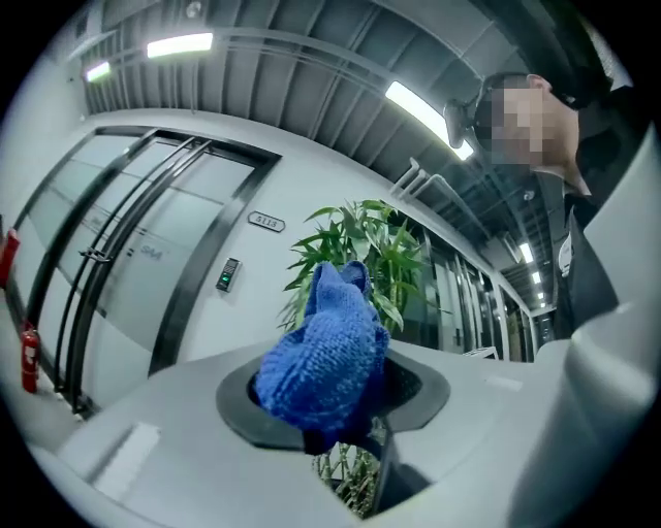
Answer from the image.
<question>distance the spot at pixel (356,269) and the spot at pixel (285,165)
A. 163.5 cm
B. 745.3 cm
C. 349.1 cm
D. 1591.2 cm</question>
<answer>A</answer>
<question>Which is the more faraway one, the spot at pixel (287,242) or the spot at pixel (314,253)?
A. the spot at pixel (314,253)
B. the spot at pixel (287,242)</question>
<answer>B</answer>
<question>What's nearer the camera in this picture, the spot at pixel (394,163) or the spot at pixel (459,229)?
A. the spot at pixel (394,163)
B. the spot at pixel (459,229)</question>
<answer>A</answer>
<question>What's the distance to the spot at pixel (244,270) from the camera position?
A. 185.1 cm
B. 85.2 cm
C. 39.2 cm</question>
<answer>B</answer>
